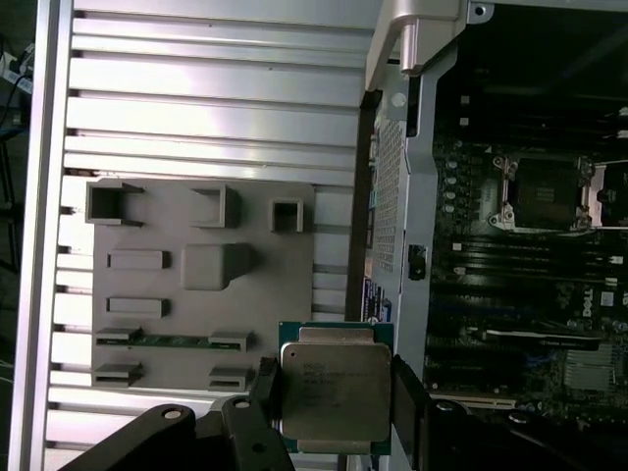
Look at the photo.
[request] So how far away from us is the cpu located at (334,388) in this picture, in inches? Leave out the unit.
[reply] 5.9
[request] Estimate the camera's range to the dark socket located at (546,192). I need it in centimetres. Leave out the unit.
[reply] 36.4
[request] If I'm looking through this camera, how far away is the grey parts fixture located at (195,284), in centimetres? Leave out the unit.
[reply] 24.4
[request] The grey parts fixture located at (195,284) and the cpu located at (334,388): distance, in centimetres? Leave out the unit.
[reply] 12.8
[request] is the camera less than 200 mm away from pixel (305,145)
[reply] No
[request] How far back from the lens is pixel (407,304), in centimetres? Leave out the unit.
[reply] 21.8
